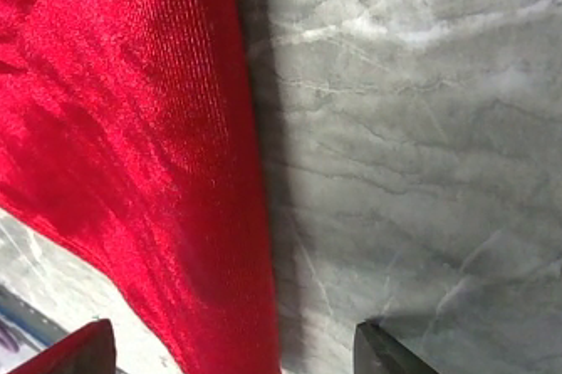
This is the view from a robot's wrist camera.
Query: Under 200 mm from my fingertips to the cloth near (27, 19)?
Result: Yes.
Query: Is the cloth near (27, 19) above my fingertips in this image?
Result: Yes.
